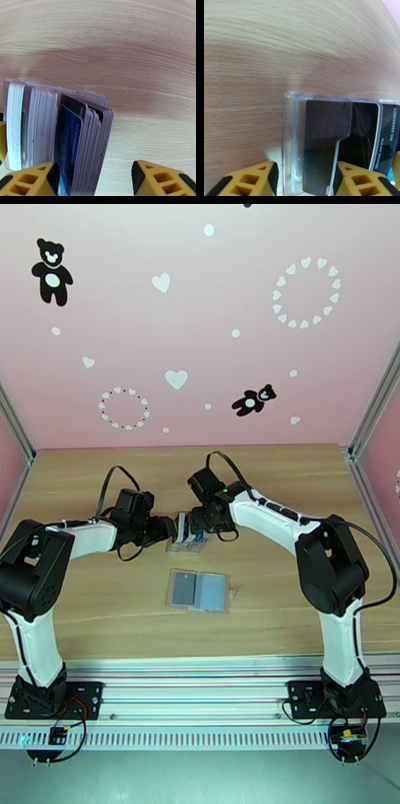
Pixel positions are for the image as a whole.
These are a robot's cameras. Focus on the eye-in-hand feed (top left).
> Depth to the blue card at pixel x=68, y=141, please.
3.3 inches.
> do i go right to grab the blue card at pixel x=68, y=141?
No.
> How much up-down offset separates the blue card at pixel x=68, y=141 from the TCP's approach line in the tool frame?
Up 0.9 inches.
